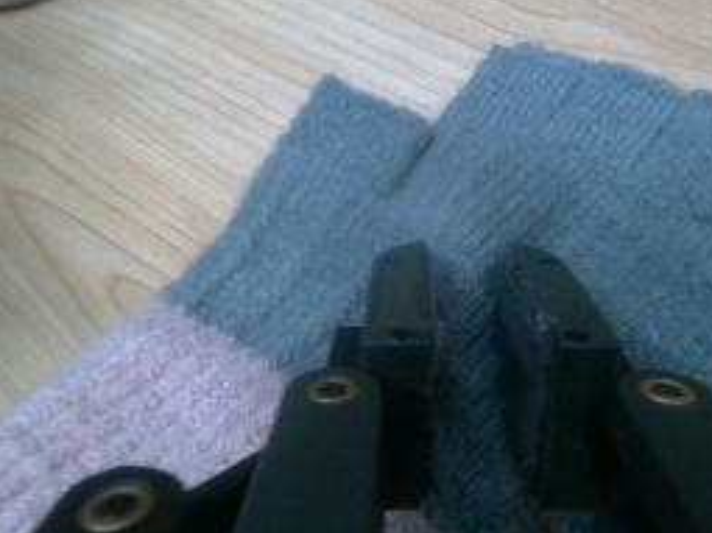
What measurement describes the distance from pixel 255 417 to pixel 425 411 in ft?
0.123

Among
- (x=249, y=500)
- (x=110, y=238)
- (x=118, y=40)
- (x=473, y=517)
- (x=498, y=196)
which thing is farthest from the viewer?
(x=118, y=40)

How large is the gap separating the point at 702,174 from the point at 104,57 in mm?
174

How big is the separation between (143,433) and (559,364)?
7.1 cm

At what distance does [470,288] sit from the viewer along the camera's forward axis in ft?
0.337

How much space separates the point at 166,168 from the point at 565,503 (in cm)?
13.4

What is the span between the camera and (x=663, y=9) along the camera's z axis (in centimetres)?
15.6

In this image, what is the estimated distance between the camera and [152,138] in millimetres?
175

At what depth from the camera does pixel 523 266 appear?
3.61 inches

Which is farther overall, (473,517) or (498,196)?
(498,196)

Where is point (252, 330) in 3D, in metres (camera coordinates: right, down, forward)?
(-0.018, 0.011, 0.107)

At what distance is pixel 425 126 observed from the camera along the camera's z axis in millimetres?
132

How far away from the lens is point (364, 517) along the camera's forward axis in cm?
5.2

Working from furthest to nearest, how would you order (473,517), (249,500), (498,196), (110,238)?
(110,238) > (498,196) > (473,517) > (249,500)

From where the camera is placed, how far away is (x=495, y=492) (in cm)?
8.3

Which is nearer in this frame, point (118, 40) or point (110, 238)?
point (110, 238)

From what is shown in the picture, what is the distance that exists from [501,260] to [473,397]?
0.076 feet

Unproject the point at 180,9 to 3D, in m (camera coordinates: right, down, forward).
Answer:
(-0.056, -0.082, 0.199)

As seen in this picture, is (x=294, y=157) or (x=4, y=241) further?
(x=4, y=241)

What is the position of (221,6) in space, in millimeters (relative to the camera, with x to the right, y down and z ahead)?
(-42, -82, 195)

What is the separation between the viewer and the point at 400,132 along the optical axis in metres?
0.131

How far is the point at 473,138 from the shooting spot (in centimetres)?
12.4

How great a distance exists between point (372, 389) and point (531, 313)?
24 millimetres
